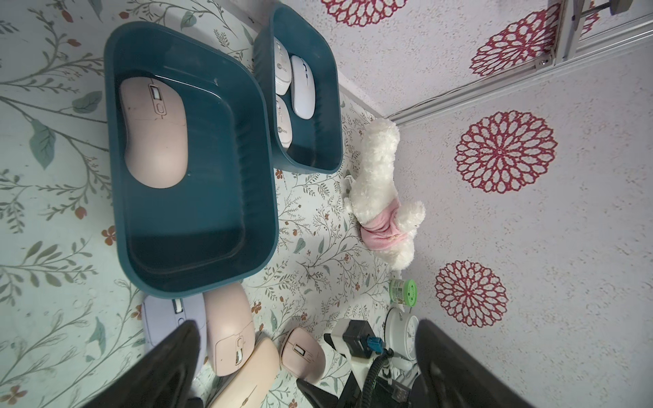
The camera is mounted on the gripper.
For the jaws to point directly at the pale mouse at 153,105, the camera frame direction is up.
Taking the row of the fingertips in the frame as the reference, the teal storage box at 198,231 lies above it.
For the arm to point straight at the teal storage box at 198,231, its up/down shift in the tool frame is 7.4 cm down.
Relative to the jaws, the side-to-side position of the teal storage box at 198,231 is 14.2 cm to the left.
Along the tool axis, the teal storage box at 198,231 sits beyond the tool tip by 18.0 cm.
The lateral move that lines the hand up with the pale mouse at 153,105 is 16.1 cm to the left.
